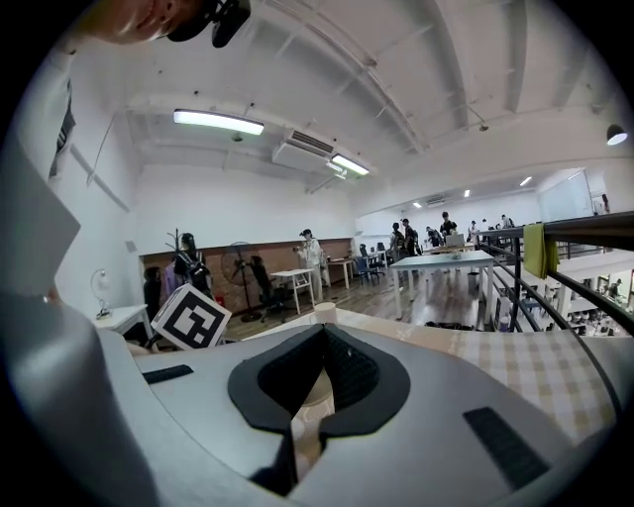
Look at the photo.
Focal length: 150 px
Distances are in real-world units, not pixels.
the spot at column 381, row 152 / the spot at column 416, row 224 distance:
12.1 ft
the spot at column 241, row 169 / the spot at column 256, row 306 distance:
9.6 ft
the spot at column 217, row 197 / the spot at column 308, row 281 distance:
8.0 ft
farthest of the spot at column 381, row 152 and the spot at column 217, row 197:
The spot at column 381, row 152
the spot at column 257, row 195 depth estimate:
9.8 ft
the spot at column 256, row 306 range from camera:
9.2 ft
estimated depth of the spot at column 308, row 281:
9.2 ft
